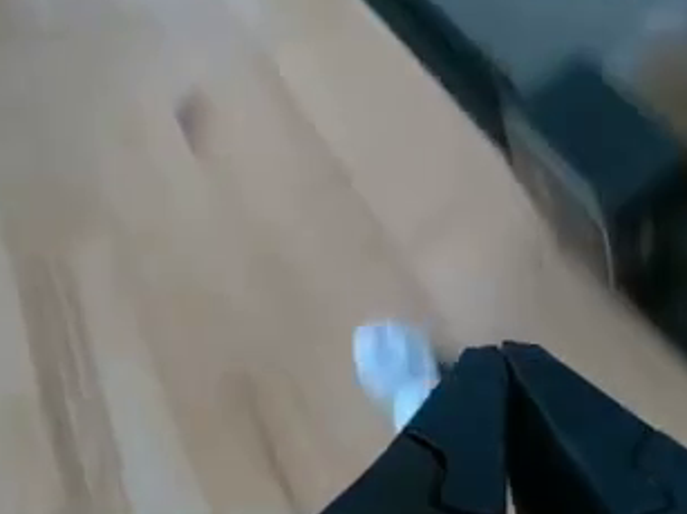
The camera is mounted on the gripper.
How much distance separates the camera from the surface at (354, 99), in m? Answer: 0.267 metres
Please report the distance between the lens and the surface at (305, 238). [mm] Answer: 251 millimetres
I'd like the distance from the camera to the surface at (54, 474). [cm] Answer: 25.8 centimetres
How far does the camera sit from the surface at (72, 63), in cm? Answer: 36.0 centimetres
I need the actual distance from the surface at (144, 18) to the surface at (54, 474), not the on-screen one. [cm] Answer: 20.7 centimetres
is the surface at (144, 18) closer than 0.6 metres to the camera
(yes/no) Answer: yes
